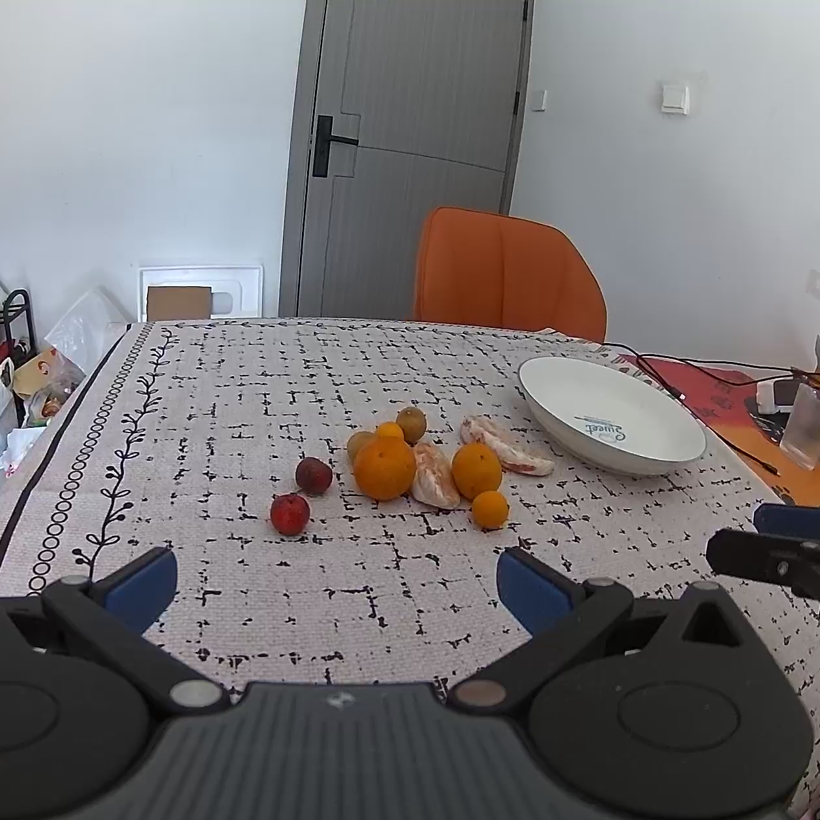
- Which would use up less space in a suitcase: the large orange at 385,464 or the dark red fruit at 287,514?
- the dark red fruit
- If a gripper is opened to exactly fit the dark red fruit at 287,514 and then used on the large orange at 385,464, would the opening be too narrow or too wide?
- too narrow
- Looking at the front of a transparency of this image, is the dark red fruit at 287,514 on the left or right of the small orange at 476,467?
- left
- Tap the dark red fruit at 287,514 on its left side, camera view. Does the dark red fruit at 287,514 end up farther or closer, relative to the small orange at 476,467?
- closer
